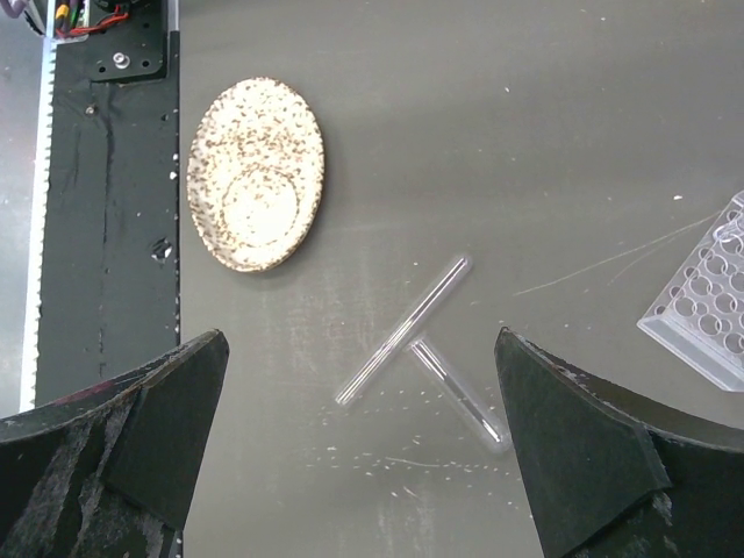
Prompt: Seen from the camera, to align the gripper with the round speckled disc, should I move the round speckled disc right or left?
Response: right

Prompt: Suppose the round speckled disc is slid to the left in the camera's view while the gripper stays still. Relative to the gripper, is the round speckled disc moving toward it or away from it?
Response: away from it

